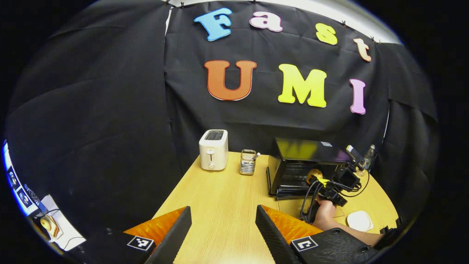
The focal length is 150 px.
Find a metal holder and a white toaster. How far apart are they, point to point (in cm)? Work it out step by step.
Metal holder: at (249, 155), depth ~ 68.0 cm
White toaster: at (215, 137), depth ~ 68.0 cm
Difference in the image plane ~ 18.6 cm
Depth difference = 68.0 - 68.0 = 0.0 cm
Straight-line distance = sqrt(difference in the image plane**2 + depth difference**2) = sqrt(18.6**2 + 0.0**2) = 18.6 cm
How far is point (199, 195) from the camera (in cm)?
51.1
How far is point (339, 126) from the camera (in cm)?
78.4
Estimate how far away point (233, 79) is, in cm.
77.7
